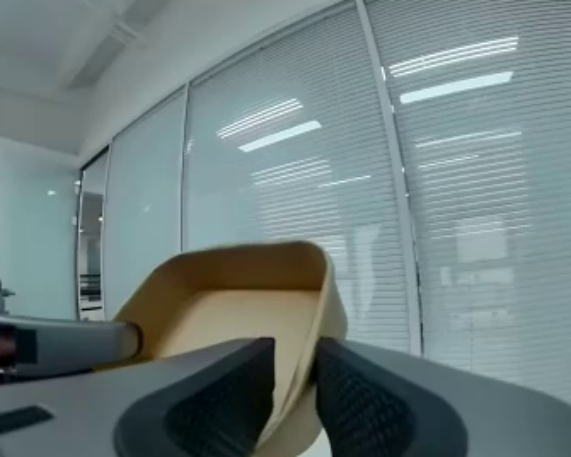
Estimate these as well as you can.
What's the distance between point 351,159 and point 493,314? (in cm) 66.5
Of point 155,326 and point 239,121, which lies nearer to the camera? point 155,326
Can you tell how far point 145,60 is from the camera? (in cm) 179.6
Work out whether point 351,159 or point 87,77 is the more distant one. point 87,77
Depth difference? point 138,17 vs. point 493,314. (in cm) 125.4
